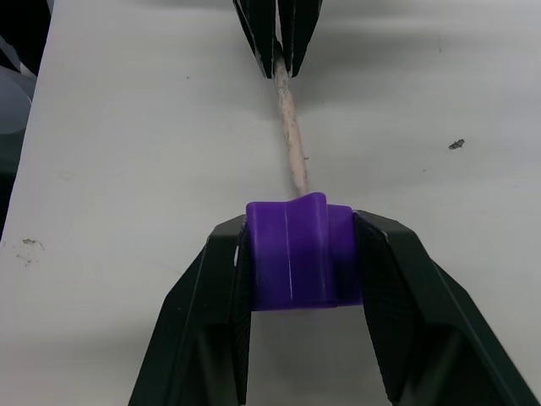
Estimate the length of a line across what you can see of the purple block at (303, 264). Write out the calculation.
Physical span ≈ 2.8 cm
Edge pixels: (299, 198), (307, 308)
Apparent span = √((307 - 299)² + (308 - 198)²) = 110 px
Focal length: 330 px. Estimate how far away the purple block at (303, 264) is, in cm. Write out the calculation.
Depth = focal length × physical span / apparent span = 330 × 2.8 / 110 = 8.4 cm
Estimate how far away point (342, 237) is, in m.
0.090
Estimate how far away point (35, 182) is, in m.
0.115
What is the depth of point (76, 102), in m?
0.127
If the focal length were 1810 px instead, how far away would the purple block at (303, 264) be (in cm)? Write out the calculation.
Depth = focal length × physical span / apparent span = 1810 × 2.8 / 110 = 46.1 cm
